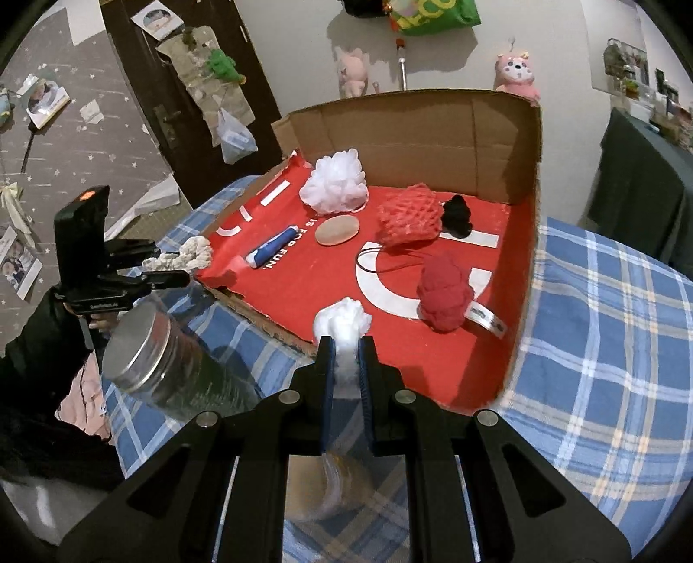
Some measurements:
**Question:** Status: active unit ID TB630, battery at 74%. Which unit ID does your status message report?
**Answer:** TB630

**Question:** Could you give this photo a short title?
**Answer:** Sorting soft items in a cardboard box

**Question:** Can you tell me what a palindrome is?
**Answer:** A palindrome is a word or phrase that reads the same forwards and backwards, such as 'level'.

**Question:** which one closer to camera, the spot at 335,259 or the spot at 429,483?
**Answer:** spot at 429,483

**Question:** The cloth at pixel 186,253: less than 30 centimetres from camera? Reply YES or NO.
**Answer:** YES.

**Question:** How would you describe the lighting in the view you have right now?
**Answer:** Bright and fairly even

**Question:** Give me the depth of the white cotton wad at pixel 342,318. (in cm)
**Answer:** 12.8

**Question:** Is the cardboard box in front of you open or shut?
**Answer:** Open

**Question:** please estimate depth for the spot at 387,377
(in cm)
**Answer:** 9.0

